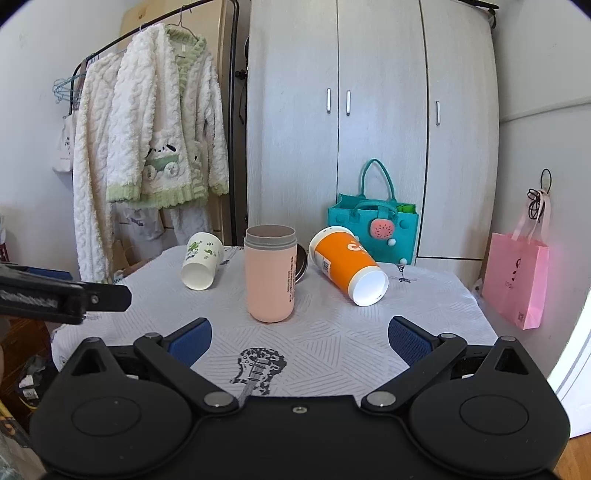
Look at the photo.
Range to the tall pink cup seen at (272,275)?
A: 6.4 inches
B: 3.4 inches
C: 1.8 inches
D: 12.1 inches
D
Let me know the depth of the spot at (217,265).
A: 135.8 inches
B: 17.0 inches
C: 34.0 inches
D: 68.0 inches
B
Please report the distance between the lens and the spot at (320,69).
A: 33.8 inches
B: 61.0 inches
A
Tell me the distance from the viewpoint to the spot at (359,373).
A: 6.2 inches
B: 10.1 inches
B
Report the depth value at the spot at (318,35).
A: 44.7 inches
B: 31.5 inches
B
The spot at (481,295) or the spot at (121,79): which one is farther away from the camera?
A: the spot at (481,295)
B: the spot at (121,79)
A
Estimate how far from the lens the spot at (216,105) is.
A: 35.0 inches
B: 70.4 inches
A
